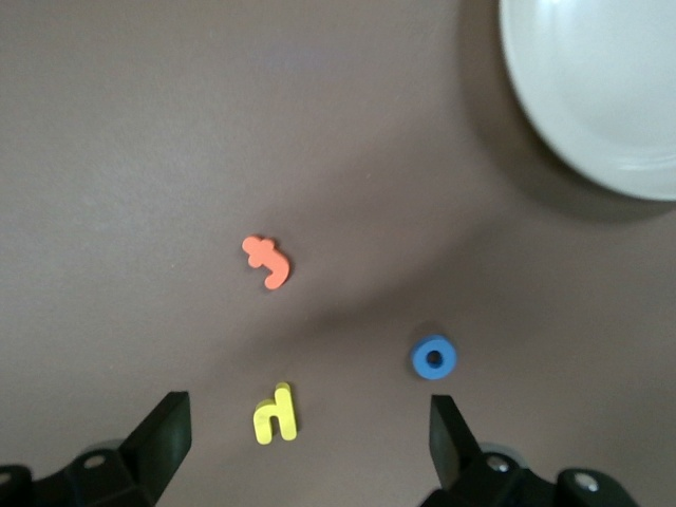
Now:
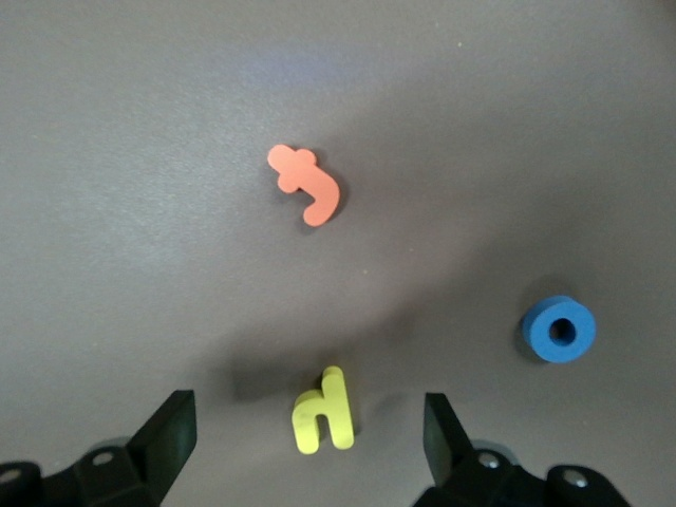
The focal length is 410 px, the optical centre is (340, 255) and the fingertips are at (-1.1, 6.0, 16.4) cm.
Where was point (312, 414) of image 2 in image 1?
[267, 416]
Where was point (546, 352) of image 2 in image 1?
[425, 372]
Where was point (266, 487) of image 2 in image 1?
[233, 469]
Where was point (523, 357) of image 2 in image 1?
[410, 376]
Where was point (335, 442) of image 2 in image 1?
[283, 435]
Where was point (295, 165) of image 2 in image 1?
[260, 249]
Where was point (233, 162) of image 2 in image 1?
[218, 246]
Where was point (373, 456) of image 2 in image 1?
[310, 445]
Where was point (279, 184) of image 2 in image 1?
[249, 261]
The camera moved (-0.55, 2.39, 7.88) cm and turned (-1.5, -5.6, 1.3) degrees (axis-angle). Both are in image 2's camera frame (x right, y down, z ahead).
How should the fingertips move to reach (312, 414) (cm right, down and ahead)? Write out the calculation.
In image 1: (267, 416)
Lens distortion: small, but the point shifts too little to triangulate reliably
Estimated depth ≈ 16.3 cm
Right of the camera = (x − centre x) × depth ÷ focal length = (312 − 340) × 16.3 ÷ 410 = -1.1 cm
Down from the camera = (y − centre y) × depth ÷ focal length = (414 − 255) × 16.3 ÷ 410 = 6.3 cm
Offset = (right, down, depth) − fingertips = (-1.1, 6.3, 16.3) − (-1.1, 6.0, 16.4) = (0.0, 0.3, -0.1) cm
Between the fingers? yes
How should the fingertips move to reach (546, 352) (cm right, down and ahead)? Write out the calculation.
In image 1: (425, 372)
Lens distortion: small
With the camera's turn undone = (425, 372) rotated by (1.5, 5.6, -1.3) degrees = (470, 361)
Shift in x = 470 − 546 = -76 px
Pixels from centre = 470 − 340 = 130 px
Depth = (focal length × move right − pixels from centre × move ahead) ÷ shift = (410 × (-0.55) − 130 × 7.88) ÷ (-76) = (-225.5 − 1024.4) ÷ (-76) = -1249.9 ÷ (-76) = 16.4 cm
Right of the camera = (x − centre x) × depth ÷ focal length = (546 − 340) × 16.4 ÷ 410 = 8.2 cm
Down from the camera = (y − centre y) × depth ÷ focal length = (352 − 255) × 16.4 ÷ 410 = 3.9 cm
Offset = (right, down, depth) − fingertips = (8.2, 3.9, 16.4) − (-1.1, 6.0, 16.4) = (9.3, -2.1, 0.0) cm
Between the fingers? no
